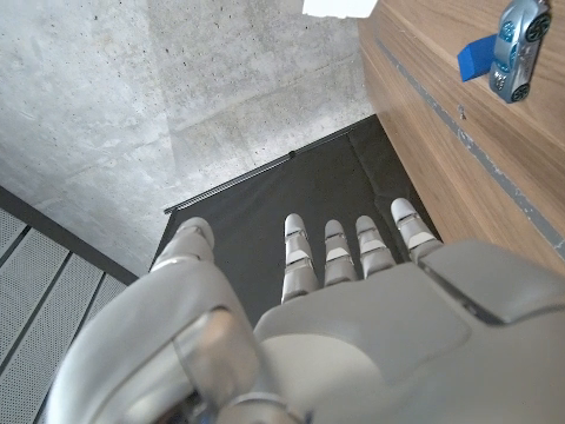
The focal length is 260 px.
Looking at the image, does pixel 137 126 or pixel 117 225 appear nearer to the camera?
pixel 137 126

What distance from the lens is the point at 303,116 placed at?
0.988 meters

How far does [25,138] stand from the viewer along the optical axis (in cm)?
101.6

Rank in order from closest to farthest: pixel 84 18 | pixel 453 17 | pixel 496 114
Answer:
pixel 496 114
pixel 453 17
pixel 84 18

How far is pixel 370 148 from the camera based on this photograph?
0.817 meters

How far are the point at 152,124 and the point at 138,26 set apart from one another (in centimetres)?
28.6

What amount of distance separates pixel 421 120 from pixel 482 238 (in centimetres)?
21.9

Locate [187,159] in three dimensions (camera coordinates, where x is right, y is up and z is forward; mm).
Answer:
(-382, 195, 1104)

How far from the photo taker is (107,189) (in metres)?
1.183

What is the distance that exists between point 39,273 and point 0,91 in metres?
0.672

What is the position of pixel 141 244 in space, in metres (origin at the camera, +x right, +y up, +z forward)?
(-0.733, -0.159, 1.427)

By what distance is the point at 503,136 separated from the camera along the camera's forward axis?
0.820ft

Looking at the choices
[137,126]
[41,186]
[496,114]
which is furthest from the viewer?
[41,186]

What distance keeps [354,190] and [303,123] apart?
1.297ft

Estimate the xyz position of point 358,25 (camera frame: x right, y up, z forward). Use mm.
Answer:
(227, 506, 774)

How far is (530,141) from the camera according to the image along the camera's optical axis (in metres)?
0.215

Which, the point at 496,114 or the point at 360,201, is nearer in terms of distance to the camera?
the point at 496,114

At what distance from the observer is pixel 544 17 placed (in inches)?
6.62

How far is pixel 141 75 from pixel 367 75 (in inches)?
28.81

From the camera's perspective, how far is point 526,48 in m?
0.184

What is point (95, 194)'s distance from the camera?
1.200 meters

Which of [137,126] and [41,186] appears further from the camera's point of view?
[41,186]

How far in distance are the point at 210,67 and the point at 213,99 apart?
9.5cm
